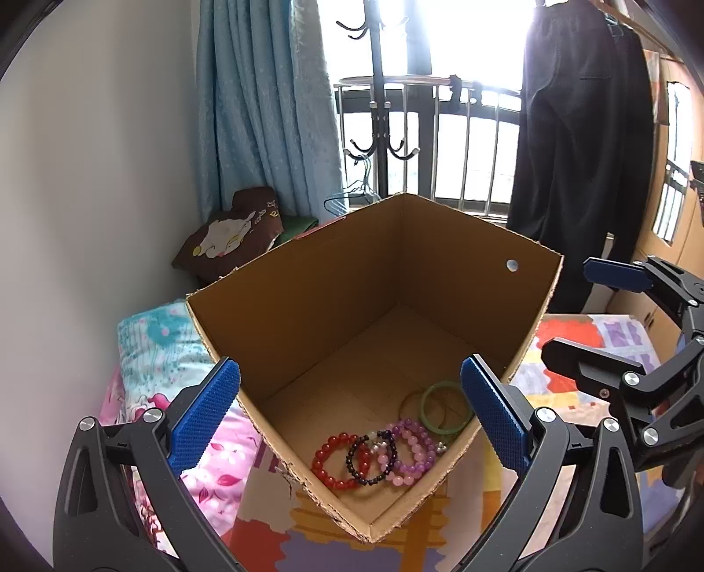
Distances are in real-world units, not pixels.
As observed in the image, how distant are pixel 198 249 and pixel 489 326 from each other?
0.90m

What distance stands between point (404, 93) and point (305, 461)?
3.722 feet

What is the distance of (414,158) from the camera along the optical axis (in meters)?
1.02

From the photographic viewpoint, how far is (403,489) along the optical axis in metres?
0.25

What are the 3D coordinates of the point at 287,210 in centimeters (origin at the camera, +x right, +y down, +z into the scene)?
(-22.9, -29.5, 99.1)

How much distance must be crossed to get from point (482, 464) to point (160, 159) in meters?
1.19

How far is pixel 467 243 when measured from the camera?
31.9 cm

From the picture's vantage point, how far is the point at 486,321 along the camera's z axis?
0.35m

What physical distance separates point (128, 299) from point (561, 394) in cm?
114.6

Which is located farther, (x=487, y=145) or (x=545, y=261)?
(x=487, y=145)

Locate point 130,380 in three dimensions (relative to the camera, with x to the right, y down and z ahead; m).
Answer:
(-0.501, 0.215, 0.452)

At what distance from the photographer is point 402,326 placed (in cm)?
44.2

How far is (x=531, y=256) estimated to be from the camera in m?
0.26

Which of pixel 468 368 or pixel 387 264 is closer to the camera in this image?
pixel 468 368

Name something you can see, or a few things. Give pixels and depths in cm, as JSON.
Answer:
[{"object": "cardboard box", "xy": [308, 286], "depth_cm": 31.2}]

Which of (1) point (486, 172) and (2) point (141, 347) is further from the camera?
(1) point (486, 172)

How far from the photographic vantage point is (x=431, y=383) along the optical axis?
354 millimetres

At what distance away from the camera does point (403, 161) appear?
39.65 inches
